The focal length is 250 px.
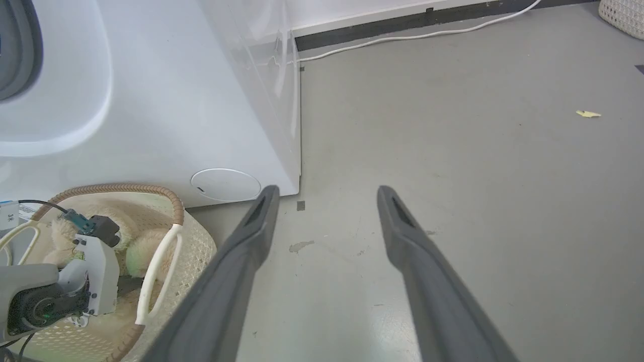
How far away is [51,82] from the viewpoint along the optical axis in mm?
258

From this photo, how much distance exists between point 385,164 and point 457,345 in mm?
462

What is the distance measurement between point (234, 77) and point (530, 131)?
1.822ft

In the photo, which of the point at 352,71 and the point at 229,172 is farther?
the point at 352,71

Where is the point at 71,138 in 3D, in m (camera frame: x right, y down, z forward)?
(-0.333, -0.054, 0.317)

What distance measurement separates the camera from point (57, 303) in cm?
25.5

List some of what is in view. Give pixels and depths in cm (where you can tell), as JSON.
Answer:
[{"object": "yellow scrap", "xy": [587, 114], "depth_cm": 47.4}, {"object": "washing machine", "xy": [151, 100], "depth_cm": 26.5}, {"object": "basket", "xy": [176, 211], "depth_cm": 33.1}, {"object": "white cable", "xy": [402, 38]}]

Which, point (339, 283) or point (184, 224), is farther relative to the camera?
point (339, 283)

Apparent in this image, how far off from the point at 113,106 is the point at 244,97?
147 millimetres

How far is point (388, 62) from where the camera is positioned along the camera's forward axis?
668mm

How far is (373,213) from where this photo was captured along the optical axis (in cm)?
44.6

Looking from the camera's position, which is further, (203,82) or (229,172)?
(229,172)

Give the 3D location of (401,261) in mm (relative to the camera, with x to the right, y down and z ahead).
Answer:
(29, 29, 86)

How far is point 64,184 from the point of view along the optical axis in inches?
15.42

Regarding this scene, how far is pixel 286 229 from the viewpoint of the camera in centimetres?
46.1

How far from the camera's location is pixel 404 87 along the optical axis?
60.5 cm

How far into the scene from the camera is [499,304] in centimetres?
33.7

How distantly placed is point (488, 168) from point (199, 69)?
1.608ft
